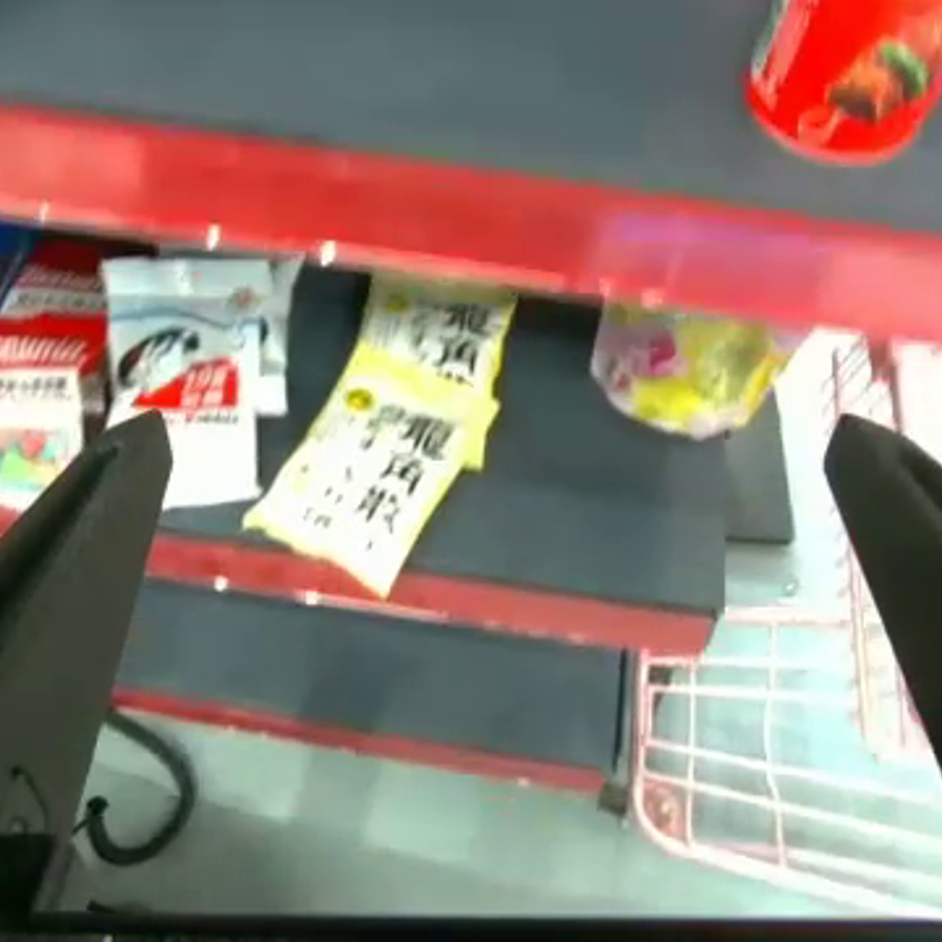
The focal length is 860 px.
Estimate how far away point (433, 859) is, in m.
1.050
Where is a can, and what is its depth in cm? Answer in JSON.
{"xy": [859, 61], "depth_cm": 27.9}
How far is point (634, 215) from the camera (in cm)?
30.7
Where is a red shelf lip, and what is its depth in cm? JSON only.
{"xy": [56, 168], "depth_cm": 33.1}
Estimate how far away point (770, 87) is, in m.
0.306
